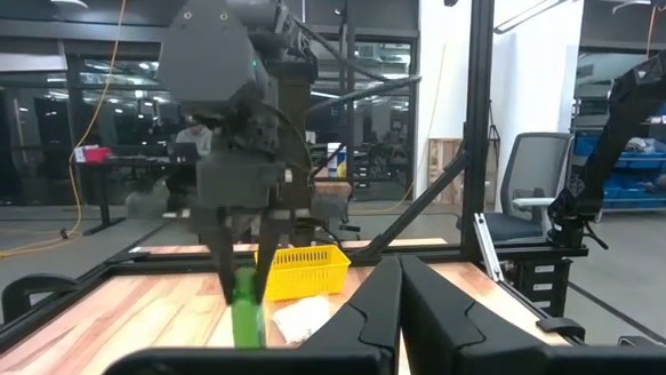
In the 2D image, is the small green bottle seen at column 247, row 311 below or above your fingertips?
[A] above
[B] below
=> [B]
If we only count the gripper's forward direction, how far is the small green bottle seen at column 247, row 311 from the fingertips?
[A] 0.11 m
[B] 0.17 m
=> [B]
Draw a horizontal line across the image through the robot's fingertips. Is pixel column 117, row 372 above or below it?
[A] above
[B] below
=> [B]
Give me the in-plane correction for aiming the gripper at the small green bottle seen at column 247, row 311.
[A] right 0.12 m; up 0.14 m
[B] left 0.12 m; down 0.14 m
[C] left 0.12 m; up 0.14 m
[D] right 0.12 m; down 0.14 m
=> [B]
